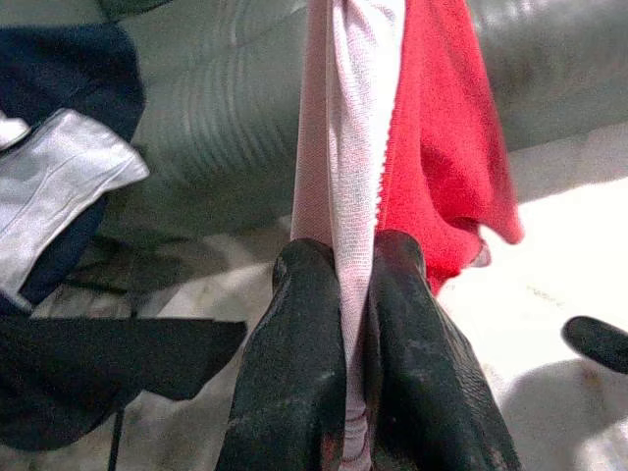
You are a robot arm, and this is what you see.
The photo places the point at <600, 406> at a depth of 0.64 meters.
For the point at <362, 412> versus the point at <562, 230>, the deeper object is the point at <562, 230>.
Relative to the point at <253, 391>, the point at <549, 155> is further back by 0.78 meters.
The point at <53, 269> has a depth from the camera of 0.48 meters.
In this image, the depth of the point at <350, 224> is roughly 0.07 meters.
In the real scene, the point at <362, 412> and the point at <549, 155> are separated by 0.92 meters, point to point.
